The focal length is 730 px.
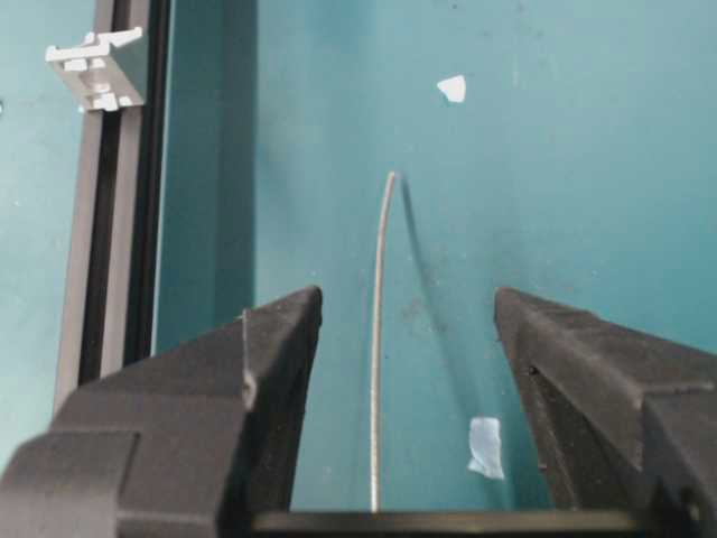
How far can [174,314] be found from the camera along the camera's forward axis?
24.3 cm

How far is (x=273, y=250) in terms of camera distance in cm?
24.7

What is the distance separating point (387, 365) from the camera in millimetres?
229

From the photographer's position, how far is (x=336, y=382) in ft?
0.753

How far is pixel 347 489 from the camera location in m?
0.218

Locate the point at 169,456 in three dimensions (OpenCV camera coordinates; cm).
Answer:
(-1.9, 1.8, 7.4)

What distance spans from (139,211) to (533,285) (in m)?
0.125

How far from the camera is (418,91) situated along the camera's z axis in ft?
0.859

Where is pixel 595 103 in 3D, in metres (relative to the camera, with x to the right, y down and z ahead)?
(0.084, -0.061, 0.252)

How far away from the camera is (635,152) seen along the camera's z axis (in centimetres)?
24.4

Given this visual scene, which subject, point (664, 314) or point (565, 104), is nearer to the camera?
point (664, 314)

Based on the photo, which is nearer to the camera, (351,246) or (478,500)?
(478,500)

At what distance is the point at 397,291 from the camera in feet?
0.779

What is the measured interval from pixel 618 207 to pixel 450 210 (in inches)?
2.15

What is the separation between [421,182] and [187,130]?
89 mm

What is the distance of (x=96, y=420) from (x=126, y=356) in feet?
0.420
